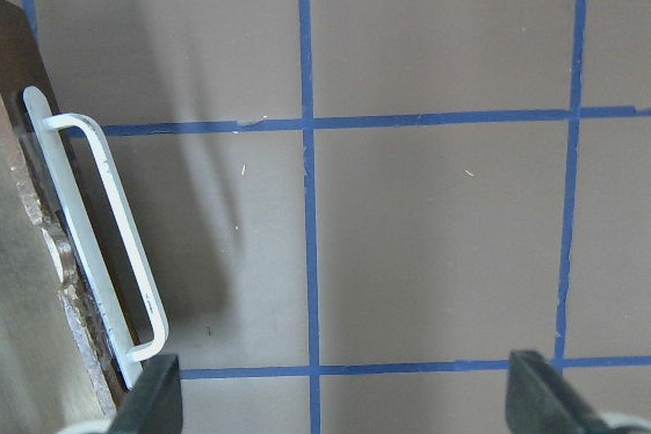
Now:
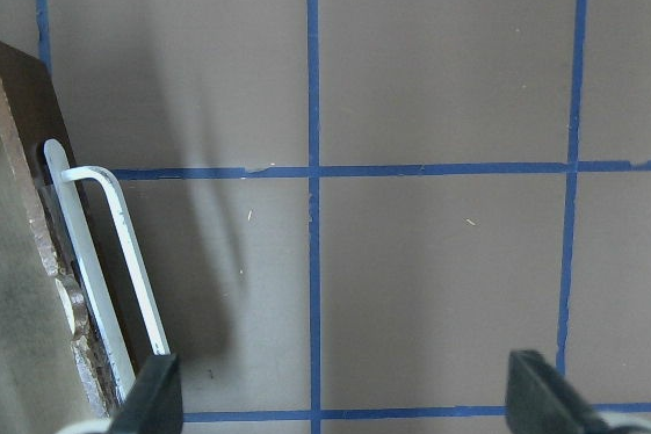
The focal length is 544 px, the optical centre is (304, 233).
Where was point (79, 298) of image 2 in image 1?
[66, 248]
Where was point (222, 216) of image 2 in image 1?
[215, 170]
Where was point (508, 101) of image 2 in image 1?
[508, 46]
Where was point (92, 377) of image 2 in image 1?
[81, 326]
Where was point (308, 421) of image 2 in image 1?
[306, 377]
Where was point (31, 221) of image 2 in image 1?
[13, 168]
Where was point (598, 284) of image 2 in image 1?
[601, 235]
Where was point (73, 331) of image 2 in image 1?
[62, 281]
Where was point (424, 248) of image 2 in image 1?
[421, 201]
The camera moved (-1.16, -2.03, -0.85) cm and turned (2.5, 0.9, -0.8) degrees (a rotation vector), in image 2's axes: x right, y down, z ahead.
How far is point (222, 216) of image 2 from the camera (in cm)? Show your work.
Match in image 1: (215, 170)
Lens distortion: small
With the camera's turn undone = (215, 170) rotated by (-2.5, -0.9, 0.8) degrees = (207, 193)
Shift in y = 193 − 216 = -23 px
Pixels from centre = 193 − 233 = -40 px
Depth = (focal length × move down − pixels from centre × move ahead) ÷ shift = (544 × (-2.03) − (-40) × (-0.85)) ÷ (-23) = (-1104.32 − 34) ÷ (-23) = -1138.32 ÷ (-23) = 49.5 cm
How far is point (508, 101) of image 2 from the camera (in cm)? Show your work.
Match in image 1: (508, 46)
Lens distortion: small
With the camera's turn undone = (508, 46) rotated by (-2.5, -0.9, 0.8) degrees = (498, 76)
Shift in y = 76 − 101 = -25 px
Pixels from centre = 76 − 233 = -157 px
Depth = (focal length × move down − pixels from centre × move ahead) ÷ shift = (544 × (-2.03) − (-157) × (-0.85)) ÷ (-25) = (-1104.32 − 133.45) ÷ (-25) = -1237.77 ÷ (-25) = 49.5 cm
